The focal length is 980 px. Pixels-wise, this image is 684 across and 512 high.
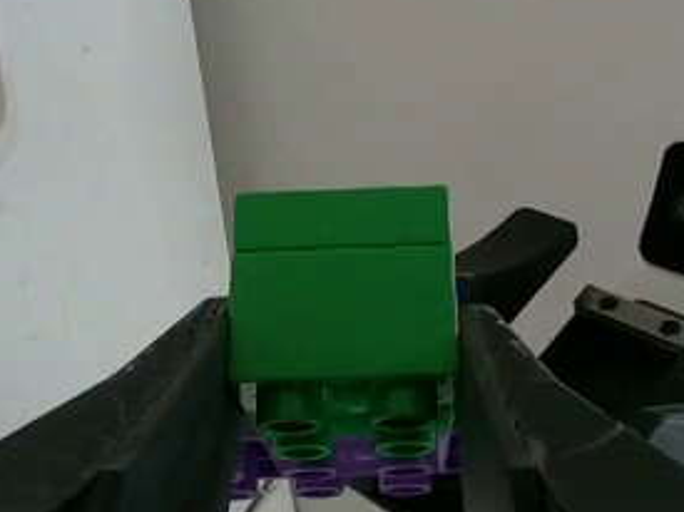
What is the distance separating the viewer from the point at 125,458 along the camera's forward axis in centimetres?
8.7

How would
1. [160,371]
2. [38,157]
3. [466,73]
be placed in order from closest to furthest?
[160,371]
[38,157]
[466,73]

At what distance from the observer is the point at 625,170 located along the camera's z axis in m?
0.687

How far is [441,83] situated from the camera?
27.47 inches

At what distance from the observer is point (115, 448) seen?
91 mm

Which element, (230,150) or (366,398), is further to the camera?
(230,150)

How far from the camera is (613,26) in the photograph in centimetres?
67.2

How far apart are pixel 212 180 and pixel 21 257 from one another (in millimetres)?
266

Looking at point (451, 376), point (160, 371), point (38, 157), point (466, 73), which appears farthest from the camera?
point (466, 73)

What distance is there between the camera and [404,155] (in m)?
0.710

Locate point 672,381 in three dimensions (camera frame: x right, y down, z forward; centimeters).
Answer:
(8.5, 3.2, 24.6)

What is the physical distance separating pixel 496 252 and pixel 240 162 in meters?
0.476

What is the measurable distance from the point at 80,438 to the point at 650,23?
650 mm

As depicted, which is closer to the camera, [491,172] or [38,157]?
[38,157]

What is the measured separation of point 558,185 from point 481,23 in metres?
0.129

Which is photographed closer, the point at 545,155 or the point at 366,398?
the point at 366,398

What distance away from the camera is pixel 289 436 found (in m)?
0.144

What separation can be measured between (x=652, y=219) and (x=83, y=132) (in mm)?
303

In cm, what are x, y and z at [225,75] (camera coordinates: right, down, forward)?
(-8.6, -13.4, 72.2)

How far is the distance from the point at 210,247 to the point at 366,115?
0.152 m

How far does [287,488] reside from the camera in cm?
75.9

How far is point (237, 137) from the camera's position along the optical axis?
728mm

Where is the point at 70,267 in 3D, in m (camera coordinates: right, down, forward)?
(-0.127, 0.005, 0.467)
